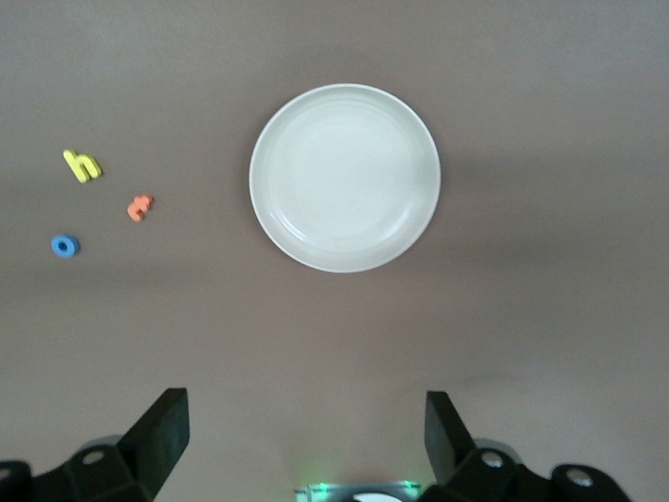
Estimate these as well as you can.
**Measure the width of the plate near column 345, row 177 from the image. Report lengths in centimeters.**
19.6

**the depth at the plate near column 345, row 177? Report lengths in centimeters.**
43.7

